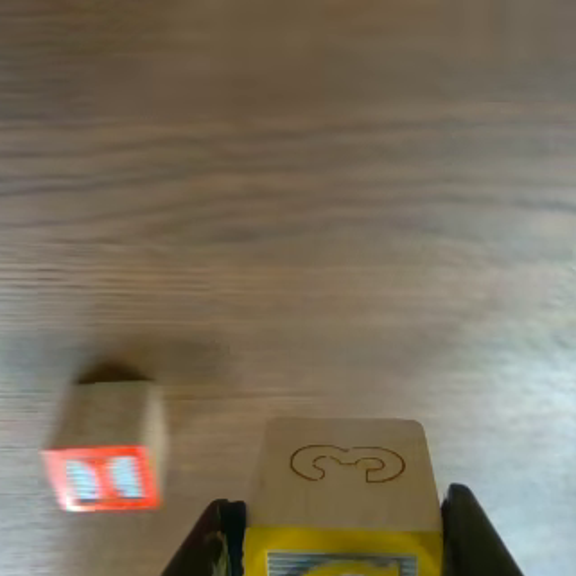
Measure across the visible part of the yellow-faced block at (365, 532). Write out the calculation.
Real size ≈ 2.8 cm
Opposite edges: (246, 532), (440, 532)
Size in pixels = 440 - 246 = 194 px
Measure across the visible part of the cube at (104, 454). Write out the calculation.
Real size ≈ 4.2 cm
Opposite edges: (104, 383), (104, 510)
Size in pixels = 510 - 383 = 127 px
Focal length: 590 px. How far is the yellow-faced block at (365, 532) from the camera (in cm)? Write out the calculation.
Depth = focal length × real size / size in pixels = 590 × 2.8 / 194 = 8.5 cm
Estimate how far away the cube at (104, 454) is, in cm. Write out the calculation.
Depth = focal length × real size / size in pixels = 590 × 4.2 / 127 = 19.5 cm
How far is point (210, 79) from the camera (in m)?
0.148
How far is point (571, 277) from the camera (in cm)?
19.2
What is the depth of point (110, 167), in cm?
15.8
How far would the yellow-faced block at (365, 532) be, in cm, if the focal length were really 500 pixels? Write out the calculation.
Depth = focal length × real size / size in pixels = 500 × 2.8 / 194 = 7.2 cm
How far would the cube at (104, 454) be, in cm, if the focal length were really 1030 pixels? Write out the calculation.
Depth = focal length × real size / size in pixels = 1030 × 4.2 / 127 = 34.1 cm
